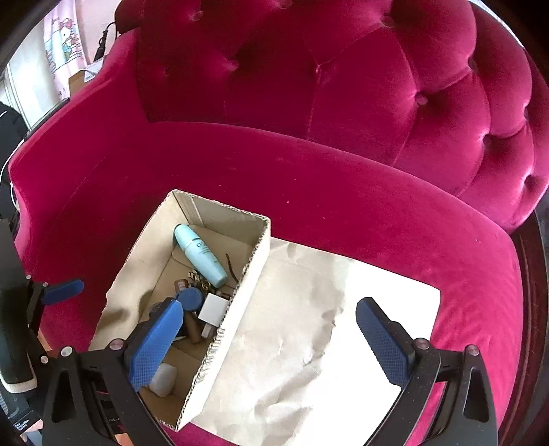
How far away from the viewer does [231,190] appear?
0.302 m

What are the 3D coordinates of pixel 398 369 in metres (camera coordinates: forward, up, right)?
(0.064, -0.054, 0.053)

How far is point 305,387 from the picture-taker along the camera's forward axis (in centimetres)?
18.7

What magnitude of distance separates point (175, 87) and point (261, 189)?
337 millimetres

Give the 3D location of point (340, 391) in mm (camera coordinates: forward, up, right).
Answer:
(182, -168, 78)

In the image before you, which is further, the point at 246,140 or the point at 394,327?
the point at 246,140

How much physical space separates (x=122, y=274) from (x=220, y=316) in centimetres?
10.6

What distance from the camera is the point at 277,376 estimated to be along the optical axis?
192 mm

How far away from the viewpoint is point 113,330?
6.42 inches

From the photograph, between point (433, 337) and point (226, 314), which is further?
point (433, 337)

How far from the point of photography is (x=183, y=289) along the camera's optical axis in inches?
8.03

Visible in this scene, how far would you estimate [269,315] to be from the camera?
223mm

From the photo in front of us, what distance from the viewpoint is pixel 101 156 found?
338 millimetres

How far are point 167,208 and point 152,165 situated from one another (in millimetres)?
192

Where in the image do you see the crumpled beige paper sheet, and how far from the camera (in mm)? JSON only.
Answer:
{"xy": [309, 343], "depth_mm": 209}

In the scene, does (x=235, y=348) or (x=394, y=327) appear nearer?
(x=394, y=327)

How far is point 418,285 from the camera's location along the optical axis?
0.737 feet

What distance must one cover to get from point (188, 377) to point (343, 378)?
172mm
